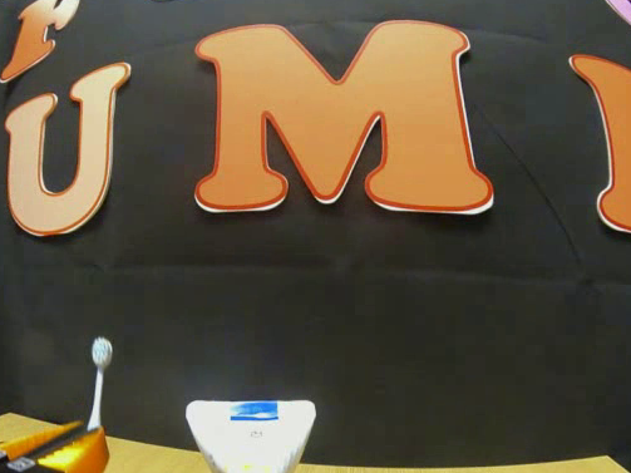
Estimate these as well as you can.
From the lens, point [207, 247] is about 49.5 cm away.
Comparing point [450, 459] with the white toothpaste tube at [252, 448], the nearer to the camera is the white toothpaste tube at [252, 448].
The distance from the camera to point [381, 69] is 45.9 cm.
